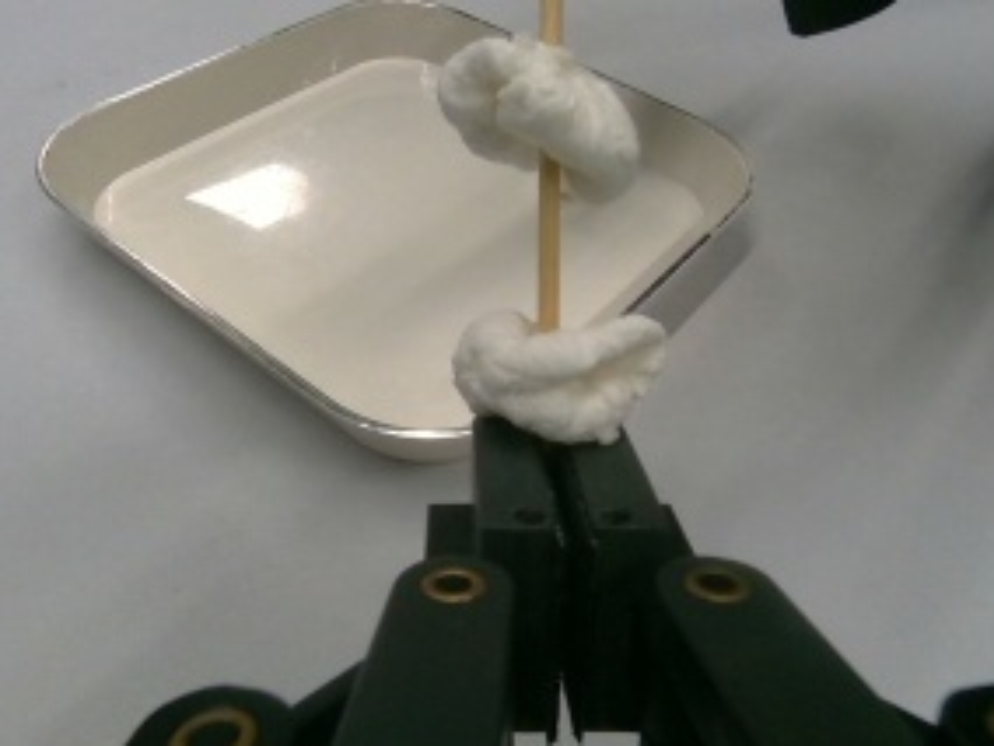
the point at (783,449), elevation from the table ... 0 millimetres.
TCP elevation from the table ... 41 millimetres.
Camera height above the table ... 134 millimetres.
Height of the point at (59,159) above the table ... 16 millimetres.
